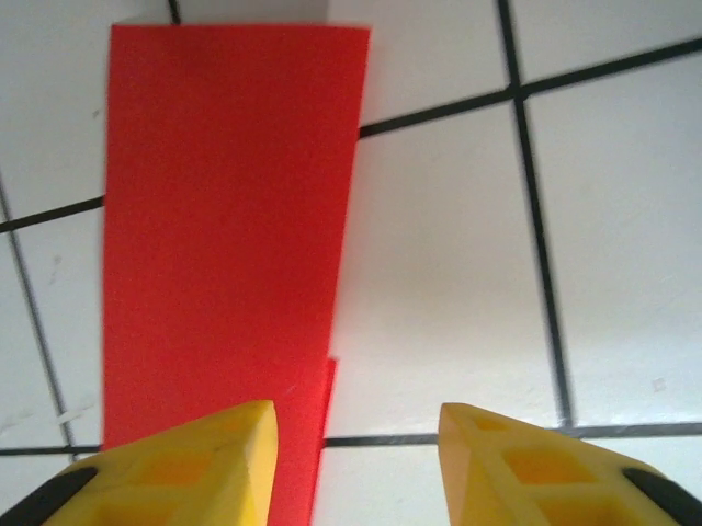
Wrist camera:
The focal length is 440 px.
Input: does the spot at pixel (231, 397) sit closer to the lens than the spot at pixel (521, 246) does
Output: nope
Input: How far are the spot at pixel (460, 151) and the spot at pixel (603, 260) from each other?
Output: approx. 5.0cm
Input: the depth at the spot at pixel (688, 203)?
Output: approx. 11.1cm
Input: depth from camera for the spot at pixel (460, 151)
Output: approx. 12.5cm
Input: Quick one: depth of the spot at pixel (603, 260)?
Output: approx. 11.8cm
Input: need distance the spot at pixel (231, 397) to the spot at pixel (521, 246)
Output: approx. 11.3cm
